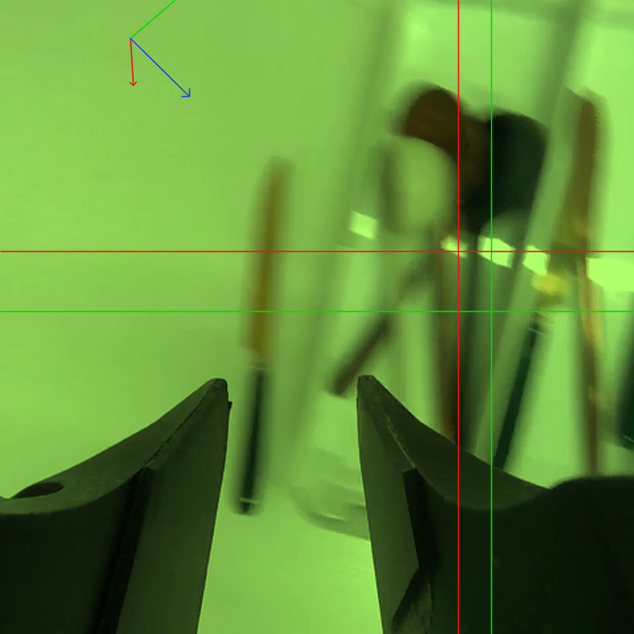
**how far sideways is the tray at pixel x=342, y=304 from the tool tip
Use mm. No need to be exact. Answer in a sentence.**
Relative to the jaws, the side-to-side position of the tray at pixel x=342, y=304 is 23 mm right.

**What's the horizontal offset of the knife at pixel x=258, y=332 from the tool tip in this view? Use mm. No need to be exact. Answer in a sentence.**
The TCP must translate sideways to align with the knife at pixel x=258, y=332, by 23 mm left.

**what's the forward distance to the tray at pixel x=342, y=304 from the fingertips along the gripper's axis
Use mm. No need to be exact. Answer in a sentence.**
To be level with the tray at pixel x=342, y=304, the gripper must still advance 103 mm.

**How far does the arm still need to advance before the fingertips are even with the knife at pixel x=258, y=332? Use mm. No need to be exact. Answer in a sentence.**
The approach depth from the fingertips to the knife at pixel x=258, y=332 is about 100 mm.

